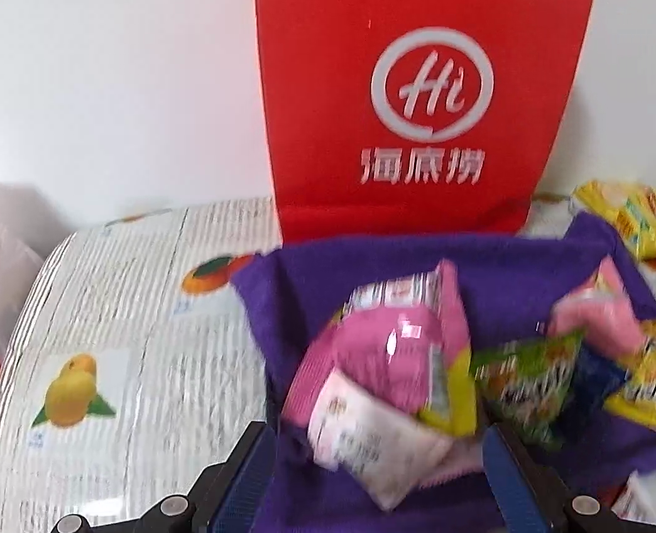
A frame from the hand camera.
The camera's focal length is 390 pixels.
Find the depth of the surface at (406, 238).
0.301 meters

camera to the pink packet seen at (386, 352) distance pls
0.199 meters

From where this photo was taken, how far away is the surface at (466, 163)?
0.278 meters

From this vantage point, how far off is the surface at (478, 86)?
0.233 meters

